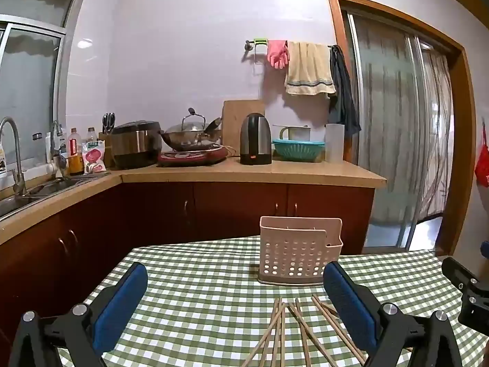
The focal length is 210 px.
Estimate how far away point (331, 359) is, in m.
0.252
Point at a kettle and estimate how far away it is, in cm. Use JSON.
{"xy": [256, 147], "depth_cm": 89.4}
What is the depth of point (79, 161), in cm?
93.2
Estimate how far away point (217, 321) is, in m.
0.359
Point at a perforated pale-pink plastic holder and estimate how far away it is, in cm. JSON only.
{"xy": [298, 247], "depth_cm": 42.1}
